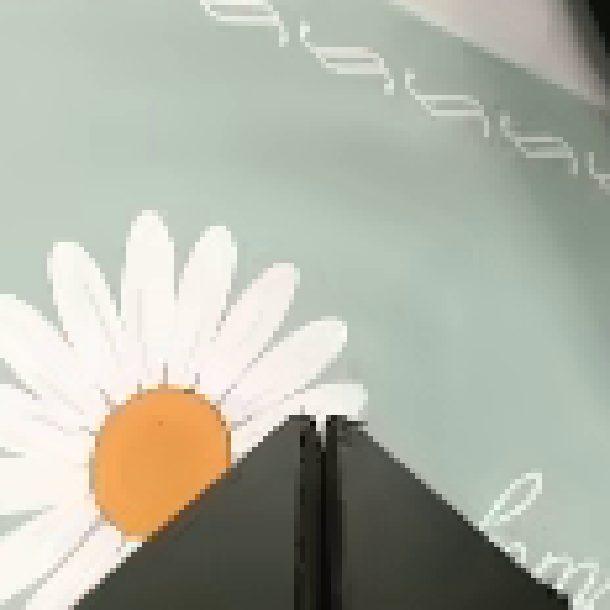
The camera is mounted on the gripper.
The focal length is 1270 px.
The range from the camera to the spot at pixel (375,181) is 13.2 in.
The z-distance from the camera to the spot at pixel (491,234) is 14.1 in.
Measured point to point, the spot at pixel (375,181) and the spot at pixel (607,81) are 3.5 in apart.
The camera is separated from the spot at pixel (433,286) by 13.7 in.
